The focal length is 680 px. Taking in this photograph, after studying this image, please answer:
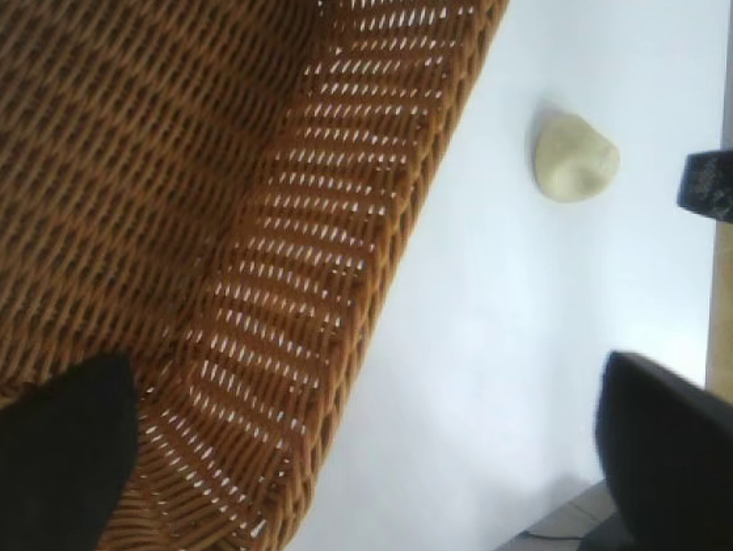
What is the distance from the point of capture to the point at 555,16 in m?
0.435

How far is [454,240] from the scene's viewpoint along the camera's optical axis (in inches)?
16.15

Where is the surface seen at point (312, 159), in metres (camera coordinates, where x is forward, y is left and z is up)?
(0.284, 0.023, 0.049)

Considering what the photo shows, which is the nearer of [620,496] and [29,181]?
[620,496]

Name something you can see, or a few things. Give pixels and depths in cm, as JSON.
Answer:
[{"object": "basket wall", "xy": [331, 223], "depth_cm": 26.6}, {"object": "pastry", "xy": [576, 159], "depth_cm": 43.1}]

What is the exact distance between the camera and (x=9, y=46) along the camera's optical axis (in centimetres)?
22.7

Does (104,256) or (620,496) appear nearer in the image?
(620,496)

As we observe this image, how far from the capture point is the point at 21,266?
240mm

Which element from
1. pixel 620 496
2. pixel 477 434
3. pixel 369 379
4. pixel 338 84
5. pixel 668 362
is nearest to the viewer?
pixel 620 496

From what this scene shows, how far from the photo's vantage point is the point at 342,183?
270mm

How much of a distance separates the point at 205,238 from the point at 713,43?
1.650ft

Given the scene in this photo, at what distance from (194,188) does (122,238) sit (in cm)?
3.6

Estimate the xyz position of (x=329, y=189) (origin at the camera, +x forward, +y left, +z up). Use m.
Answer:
(0.271, 0.015, 0.035)

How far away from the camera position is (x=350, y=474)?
0.387 metres

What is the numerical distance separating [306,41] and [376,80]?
0.043 meters

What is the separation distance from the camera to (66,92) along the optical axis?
9.50 inches

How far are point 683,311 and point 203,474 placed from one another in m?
0.511

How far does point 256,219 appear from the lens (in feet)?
0.943
